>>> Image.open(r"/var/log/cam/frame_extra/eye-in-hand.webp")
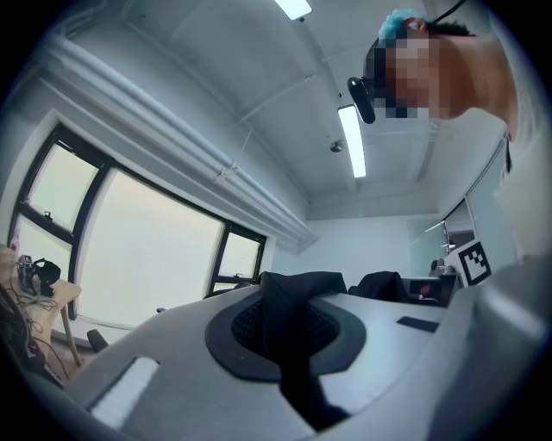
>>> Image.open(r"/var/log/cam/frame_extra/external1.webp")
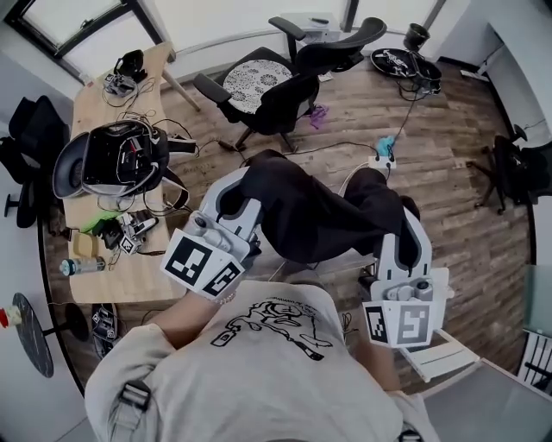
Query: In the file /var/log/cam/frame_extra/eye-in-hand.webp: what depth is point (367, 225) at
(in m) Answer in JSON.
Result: {"value_m": 2.51}
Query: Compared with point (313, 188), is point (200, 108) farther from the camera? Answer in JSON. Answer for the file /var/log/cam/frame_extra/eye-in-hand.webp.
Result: {"value": false}
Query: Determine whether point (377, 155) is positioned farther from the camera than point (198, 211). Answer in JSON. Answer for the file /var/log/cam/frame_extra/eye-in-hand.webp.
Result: {"value": true}
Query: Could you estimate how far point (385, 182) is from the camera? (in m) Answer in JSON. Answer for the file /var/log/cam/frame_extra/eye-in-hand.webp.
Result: {"value_m": 2.57}
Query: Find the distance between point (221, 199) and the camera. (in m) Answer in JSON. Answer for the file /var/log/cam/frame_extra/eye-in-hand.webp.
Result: {"value_m": 1.58}
